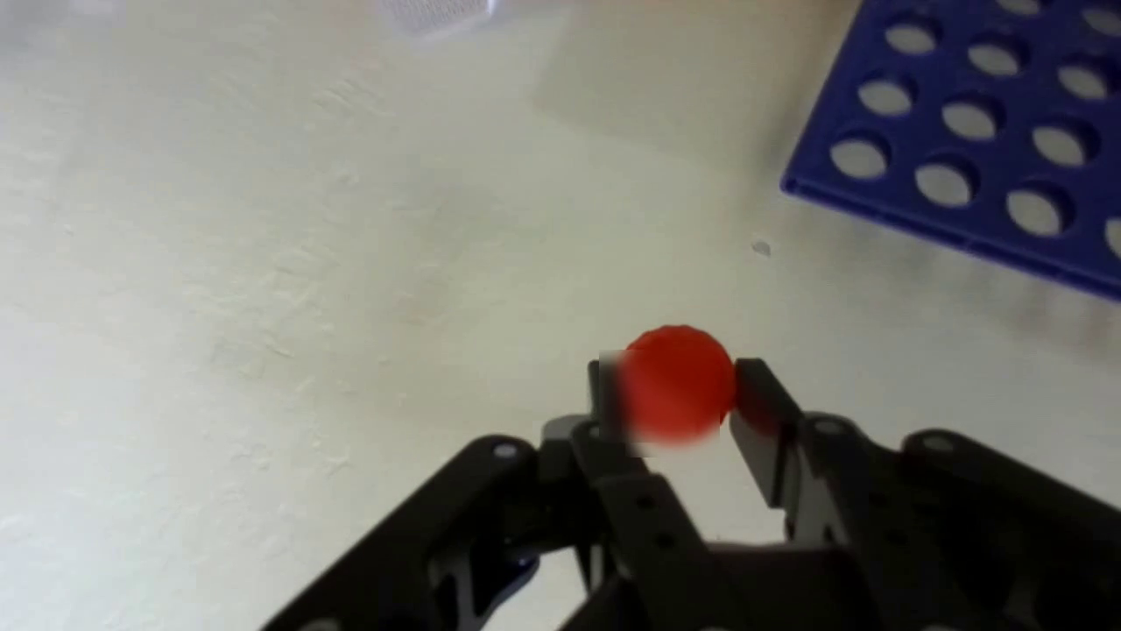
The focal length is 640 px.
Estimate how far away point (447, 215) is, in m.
0.416
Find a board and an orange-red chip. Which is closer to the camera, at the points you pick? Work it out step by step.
Board: at (1004, 163), depth ≈ 25.4 cm
Orange-red chip: at (679, 376), depth ≈ 15.5 cm
Comparison: 15.5 < 25.4
Answer: orange-red chip
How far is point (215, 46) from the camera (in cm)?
45.2
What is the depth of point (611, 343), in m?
0.396
